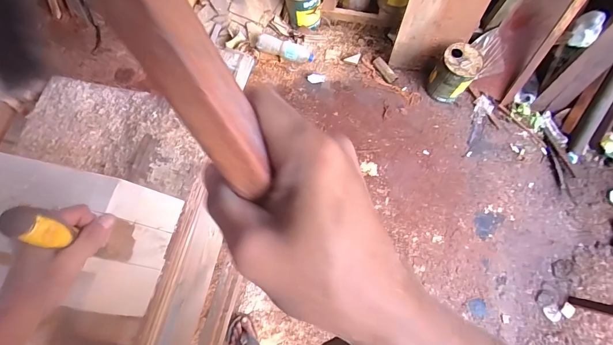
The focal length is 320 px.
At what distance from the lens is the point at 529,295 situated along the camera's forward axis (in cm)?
122.4

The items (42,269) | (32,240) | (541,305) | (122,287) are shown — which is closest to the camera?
(32,240)

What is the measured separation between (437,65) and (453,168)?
46.0 centimetres

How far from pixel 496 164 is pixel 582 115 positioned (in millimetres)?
468

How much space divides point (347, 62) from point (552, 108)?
971 millimetres

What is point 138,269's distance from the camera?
45.8 cm

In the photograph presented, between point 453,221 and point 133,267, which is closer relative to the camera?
point 133,267

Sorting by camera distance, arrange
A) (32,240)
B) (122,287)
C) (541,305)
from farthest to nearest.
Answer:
(541,305) > (122,287) > (32,240)

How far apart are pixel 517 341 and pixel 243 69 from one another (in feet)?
4.364

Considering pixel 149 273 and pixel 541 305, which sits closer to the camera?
pixel 149 273

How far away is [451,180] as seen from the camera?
4.488 ft

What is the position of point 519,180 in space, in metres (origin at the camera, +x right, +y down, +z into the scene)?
(0.914, 0.036, 1.378)

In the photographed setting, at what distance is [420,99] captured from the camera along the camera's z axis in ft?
4.981

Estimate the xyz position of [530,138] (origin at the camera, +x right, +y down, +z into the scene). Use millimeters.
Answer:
(1031, -157, 1478)

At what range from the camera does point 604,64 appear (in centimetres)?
134.7

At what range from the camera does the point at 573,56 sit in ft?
4.483

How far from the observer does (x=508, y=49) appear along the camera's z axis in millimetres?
1468

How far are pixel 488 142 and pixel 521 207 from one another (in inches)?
12.25

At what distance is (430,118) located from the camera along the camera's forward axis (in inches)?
58.83

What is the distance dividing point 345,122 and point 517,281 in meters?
0.950

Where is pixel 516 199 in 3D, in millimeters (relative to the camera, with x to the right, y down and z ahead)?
(883, 115, 1353)

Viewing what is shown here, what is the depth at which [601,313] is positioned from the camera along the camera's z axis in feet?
3.875
